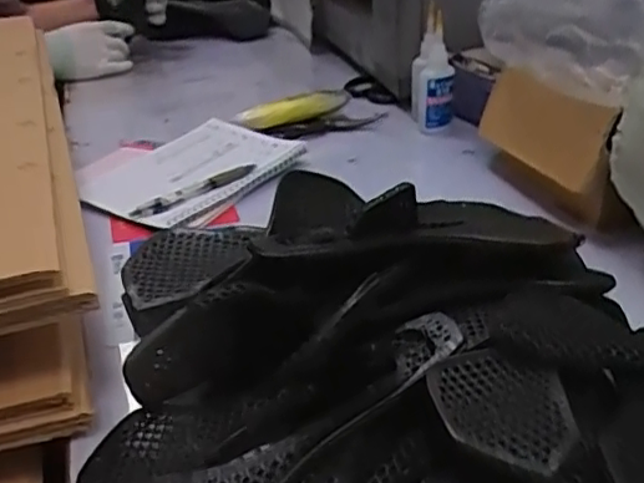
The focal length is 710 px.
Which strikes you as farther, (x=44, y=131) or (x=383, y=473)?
(x=44, y=131)

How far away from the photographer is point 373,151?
2.533 ft

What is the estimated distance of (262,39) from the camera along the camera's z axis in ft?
3.826

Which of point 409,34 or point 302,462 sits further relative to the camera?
point 409,34

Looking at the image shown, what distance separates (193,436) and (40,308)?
110 millimetres

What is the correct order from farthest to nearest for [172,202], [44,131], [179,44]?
[179,44], [172,202], [44,131]

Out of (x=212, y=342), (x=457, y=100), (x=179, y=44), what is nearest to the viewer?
(x=212, y=342)

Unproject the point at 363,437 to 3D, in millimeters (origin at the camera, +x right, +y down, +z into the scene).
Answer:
(21, 101, 365)

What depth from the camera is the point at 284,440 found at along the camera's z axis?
36.7cm

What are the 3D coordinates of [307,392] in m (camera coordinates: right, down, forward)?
(-0.008, 0.084, 0.393)

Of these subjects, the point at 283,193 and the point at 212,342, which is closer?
the point at 212,342

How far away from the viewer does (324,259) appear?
44.6cm

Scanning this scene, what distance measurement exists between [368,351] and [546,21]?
0.339 metres

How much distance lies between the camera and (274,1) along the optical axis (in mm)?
1131

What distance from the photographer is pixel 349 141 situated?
0.817 metres

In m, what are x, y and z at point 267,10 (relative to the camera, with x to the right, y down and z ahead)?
(-0.089, -0.373, 1.150)

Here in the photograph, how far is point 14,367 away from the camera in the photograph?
406 mm

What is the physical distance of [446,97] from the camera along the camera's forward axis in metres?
0.800

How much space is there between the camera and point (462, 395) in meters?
0.357

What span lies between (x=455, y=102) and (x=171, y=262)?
45.1cm

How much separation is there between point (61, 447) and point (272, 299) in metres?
0.158

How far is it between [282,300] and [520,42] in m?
0.382

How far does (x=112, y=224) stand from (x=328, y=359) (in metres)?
0.353
